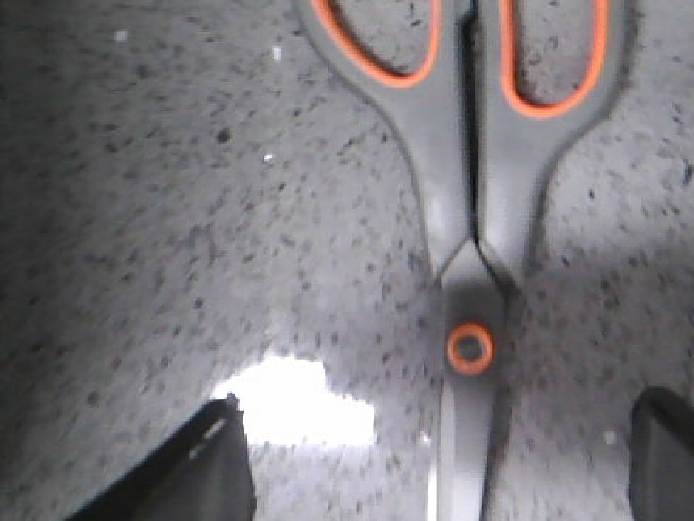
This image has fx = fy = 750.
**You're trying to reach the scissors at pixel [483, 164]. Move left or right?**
right

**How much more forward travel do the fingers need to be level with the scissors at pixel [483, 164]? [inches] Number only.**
2.9

